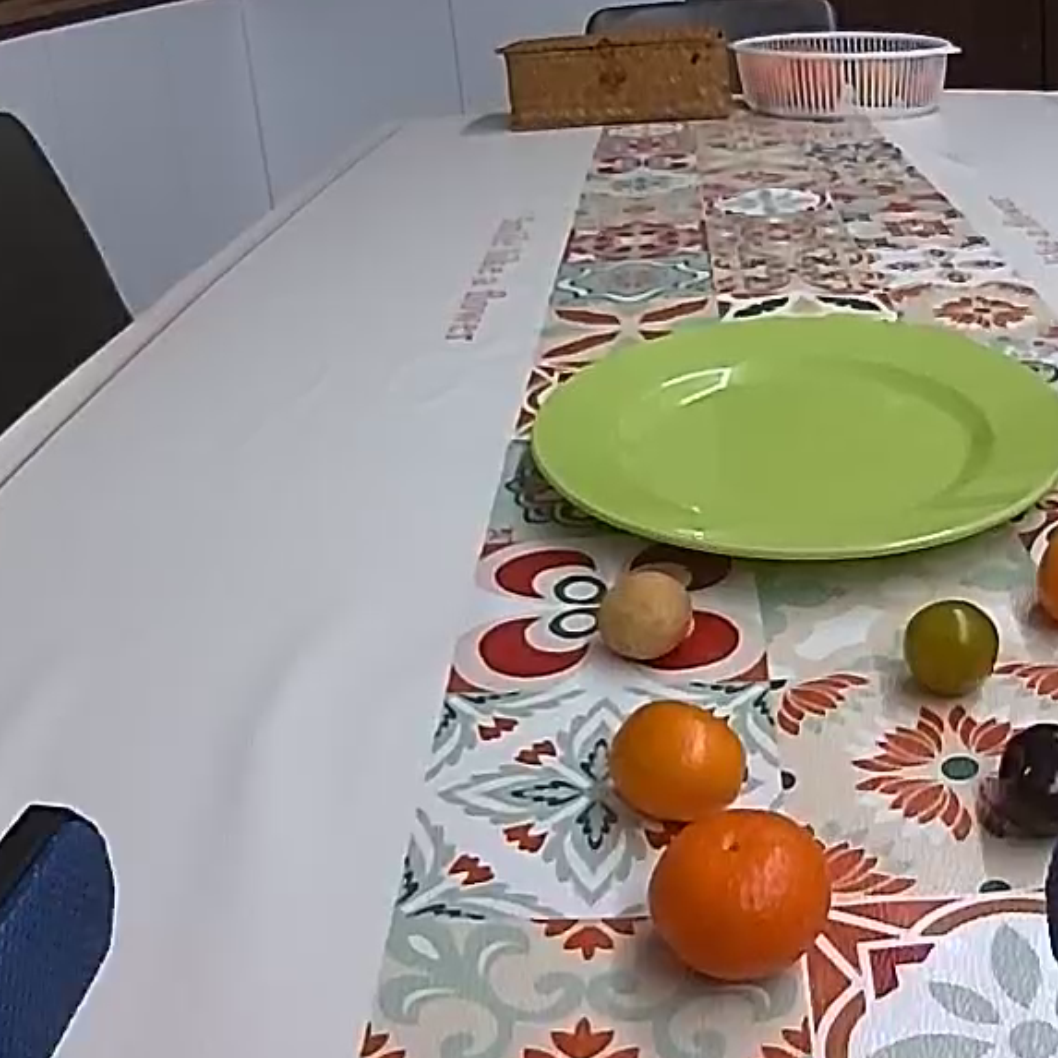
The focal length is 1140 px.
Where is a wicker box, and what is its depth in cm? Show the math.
Position in the image: (628, 76)
Opposite edges: (508, 83), (729, 69)
Size in pixels = sqrt((729 - 508)^2 + (83 - 69)^2) = 221 px
Actual size ≈ 25.3 cm
Distance = focal length * actual size / size in pixels = 1140 * 25.3 / 221 = 130.5 cm
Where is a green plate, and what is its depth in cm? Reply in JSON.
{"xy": [781, 434], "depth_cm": 47.4}
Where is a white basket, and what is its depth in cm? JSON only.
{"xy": [813, 76], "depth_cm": 119.0}
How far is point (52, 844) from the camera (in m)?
0.10
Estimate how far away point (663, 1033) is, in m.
0.23
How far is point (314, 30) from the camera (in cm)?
211.9
